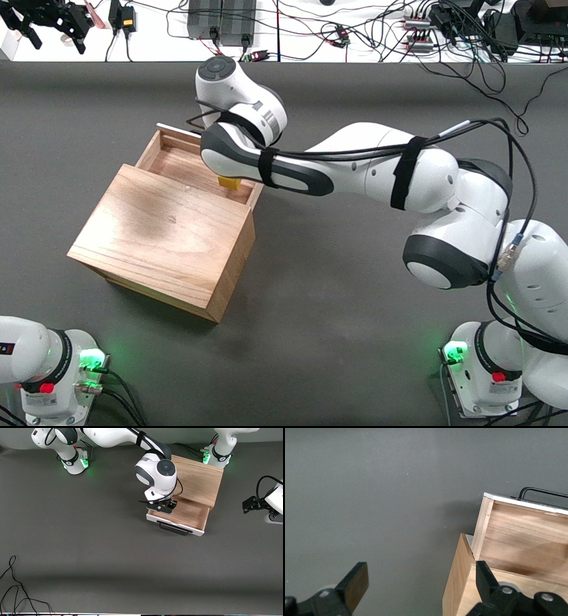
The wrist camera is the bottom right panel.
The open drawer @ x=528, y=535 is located 384 mm from the end effector's fingertips.
